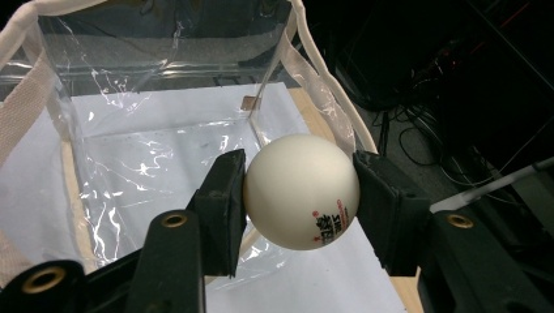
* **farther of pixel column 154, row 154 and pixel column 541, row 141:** pixel column 541, row 141
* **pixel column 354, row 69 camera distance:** 156 centimeters
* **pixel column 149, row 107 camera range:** 39 centimeters
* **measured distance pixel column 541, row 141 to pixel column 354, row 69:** 93 centimeters
